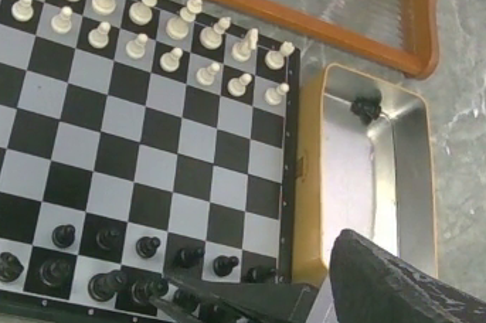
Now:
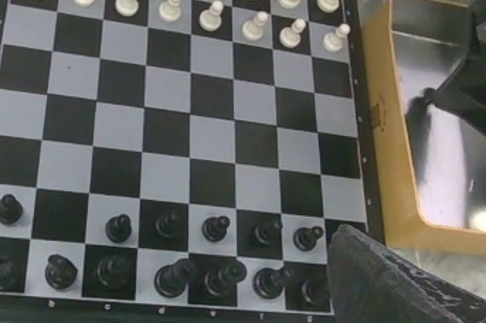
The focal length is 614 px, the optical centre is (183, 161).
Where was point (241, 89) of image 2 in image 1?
[187, 128]
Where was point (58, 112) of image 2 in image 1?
[24, 126]
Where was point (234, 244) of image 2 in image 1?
[161, 262]
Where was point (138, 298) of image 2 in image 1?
[72, 298]
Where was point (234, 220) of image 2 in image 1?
[164, 241]
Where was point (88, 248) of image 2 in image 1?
[34, 250]
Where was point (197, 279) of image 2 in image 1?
[125, 288]
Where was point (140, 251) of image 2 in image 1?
[80, 258]
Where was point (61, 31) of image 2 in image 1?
[37, 54]
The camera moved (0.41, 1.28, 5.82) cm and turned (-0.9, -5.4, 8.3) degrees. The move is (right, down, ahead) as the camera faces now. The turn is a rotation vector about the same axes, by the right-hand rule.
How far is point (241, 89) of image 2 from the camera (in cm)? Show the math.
In image 1: (187, 128)
Lens distortion: small
Corrected for the turn = (187, 128) rotated by (0.9, 5.4, -8.3) degrees = (239, 114)
Shift in y = 114 − 89 = 25 px
Pixels from centre = 114 − 161 = -47 px
Depth = (focal length × move down − pixels from centre × move ahead) ÷ shift = (614 × 1.28 − (-47) × 5.82) ÷ 25 = (785.92 − (-273.54)) ÷ 25 = 1059.46 ÷ 25 = 42.4 cm
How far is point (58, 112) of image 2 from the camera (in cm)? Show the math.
In image 1: (24, 126)
Lens distortion: small
Corrected for the turn = (24, 126) rotated by (0.9, 5.4, -8.3) degrees = (80, 136)
Shift in y = 136 − 112 = 24 px
Pixels from centre = 136 − 161 = -25 px
Depth = (focal length × move down − pixels from centre × move ahead) ÷ shift = (614 × 1.28 − (-25) × 5.82) ÷ 24 = (785.92 − (-145.5)) ÷ 24 = 931.42 ÷ 24 = 38.8 cm
